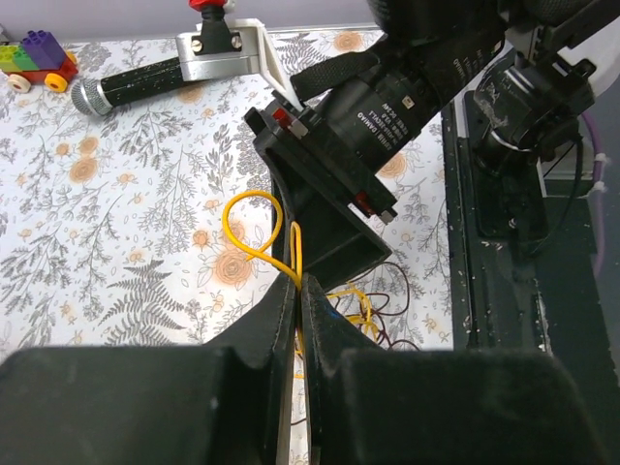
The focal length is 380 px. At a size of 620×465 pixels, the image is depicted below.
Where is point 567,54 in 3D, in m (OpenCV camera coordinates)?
(0.211, -0.144, 0.298)

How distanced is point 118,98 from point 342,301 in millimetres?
410

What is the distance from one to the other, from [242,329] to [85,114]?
0.556 m

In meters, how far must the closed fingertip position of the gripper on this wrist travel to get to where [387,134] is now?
0.112

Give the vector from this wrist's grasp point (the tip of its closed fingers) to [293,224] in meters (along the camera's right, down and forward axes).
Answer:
(-0.004, -0.024, 0.060)

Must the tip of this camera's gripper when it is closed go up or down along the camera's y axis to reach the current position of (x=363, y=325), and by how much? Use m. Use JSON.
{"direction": "down", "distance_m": 0.073}

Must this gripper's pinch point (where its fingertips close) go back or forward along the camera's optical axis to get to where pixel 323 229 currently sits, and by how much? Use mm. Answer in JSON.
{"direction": "forward", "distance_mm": 74}

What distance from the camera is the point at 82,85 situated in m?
0.505

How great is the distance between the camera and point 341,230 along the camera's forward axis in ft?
0.734

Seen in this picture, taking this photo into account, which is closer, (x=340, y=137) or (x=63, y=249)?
(x=340, y=137)

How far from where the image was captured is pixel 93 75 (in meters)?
0.582

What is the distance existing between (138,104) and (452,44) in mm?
476

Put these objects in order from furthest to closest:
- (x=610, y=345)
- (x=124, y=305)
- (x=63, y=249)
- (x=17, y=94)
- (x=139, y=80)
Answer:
(x=17, y=94), (x=139, y=80), (x=63, y=249), (x=124, y=305), (x=610, y=345)

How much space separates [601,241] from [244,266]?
379mm

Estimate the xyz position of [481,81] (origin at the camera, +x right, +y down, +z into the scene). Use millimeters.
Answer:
(166, -143, 349)

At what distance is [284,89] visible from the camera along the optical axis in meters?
0.200

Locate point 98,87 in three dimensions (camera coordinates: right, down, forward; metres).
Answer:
(-0.276, -0.201, 0.509)

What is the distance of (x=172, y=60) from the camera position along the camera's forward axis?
518 mm

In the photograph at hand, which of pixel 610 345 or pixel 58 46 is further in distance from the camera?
pixel 58 46

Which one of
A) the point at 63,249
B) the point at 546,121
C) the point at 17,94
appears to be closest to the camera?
the point at 546,121

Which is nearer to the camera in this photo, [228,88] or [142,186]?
[142,186]

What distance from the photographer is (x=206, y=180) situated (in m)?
0.478

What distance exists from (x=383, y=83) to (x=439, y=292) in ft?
0.819

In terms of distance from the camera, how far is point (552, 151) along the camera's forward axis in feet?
1.297

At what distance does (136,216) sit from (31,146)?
22.0 cm

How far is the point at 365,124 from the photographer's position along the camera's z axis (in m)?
0.211

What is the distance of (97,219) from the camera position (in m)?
0.475
